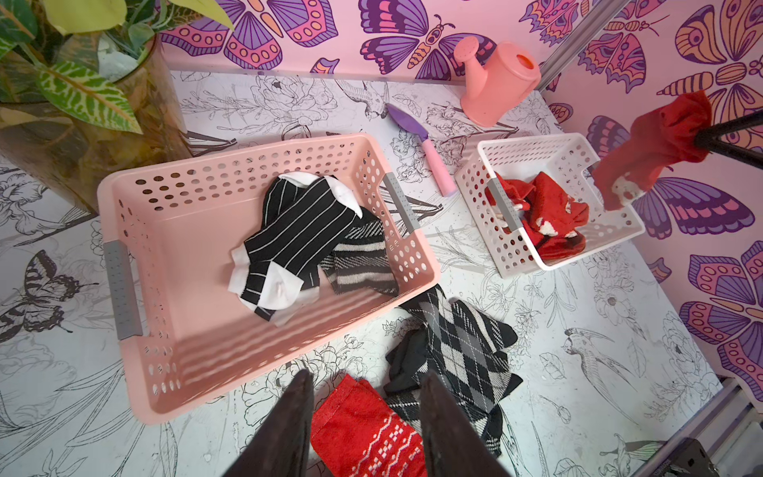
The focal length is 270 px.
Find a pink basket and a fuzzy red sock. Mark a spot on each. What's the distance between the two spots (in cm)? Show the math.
Pink basket: at (181, 211), depth ~ 32.3 cm
Fuzzy red sock: at (663, 131), depth ~ 29.9 cm
Difference in the image plane ~ 56.3 cm
Depth difference = 32.3 - 29.9 = 2.4 cm
Straight-line distance = sqrt(difference in the image plane**2 + depth difference**2) = sqrt(56.3**2 + 2.4**2) = 56.4 cm
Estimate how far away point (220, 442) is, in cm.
26.1
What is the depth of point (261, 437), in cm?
6.4
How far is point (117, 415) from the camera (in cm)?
24.6
